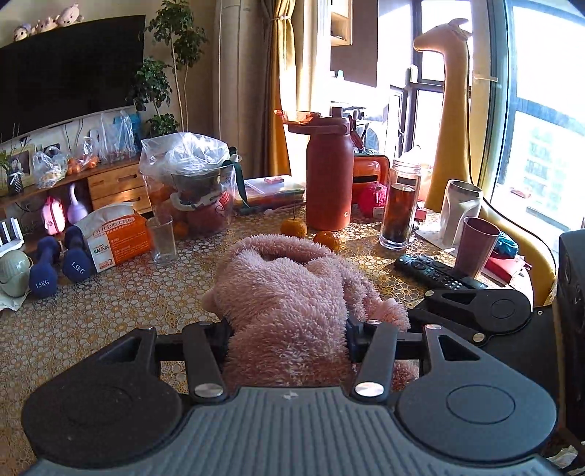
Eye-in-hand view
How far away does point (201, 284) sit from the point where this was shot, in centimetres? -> 42.1 centimetres
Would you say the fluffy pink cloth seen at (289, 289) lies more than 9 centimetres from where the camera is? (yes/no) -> yes
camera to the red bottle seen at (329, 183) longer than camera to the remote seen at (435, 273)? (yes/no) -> yes
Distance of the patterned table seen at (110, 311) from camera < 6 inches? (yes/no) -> no
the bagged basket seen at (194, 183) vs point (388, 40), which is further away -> point (388, 40)
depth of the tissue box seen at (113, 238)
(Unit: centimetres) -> 43.0 centimetres
